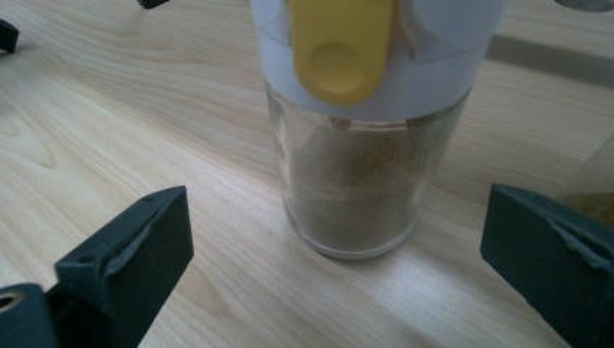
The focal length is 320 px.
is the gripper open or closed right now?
it's open, with its two fingers spread apart.
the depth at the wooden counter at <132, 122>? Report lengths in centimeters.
Depth: 20.5 cm.
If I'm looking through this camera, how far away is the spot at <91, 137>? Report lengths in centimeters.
Its depth is about 19.7 cm.
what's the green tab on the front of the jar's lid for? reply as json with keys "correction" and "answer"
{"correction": "the tab is yellow, not green", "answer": "it looks like a button or latch, but its exact use isn't clear"}
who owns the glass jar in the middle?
can't tell from the photo
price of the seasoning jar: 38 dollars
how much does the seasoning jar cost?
38 dollars
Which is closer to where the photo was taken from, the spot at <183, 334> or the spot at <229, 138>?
The spot at <183, 334> is closest.
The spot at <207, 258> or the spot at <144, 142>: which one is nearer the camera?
That would be the spot at <207, 258>.
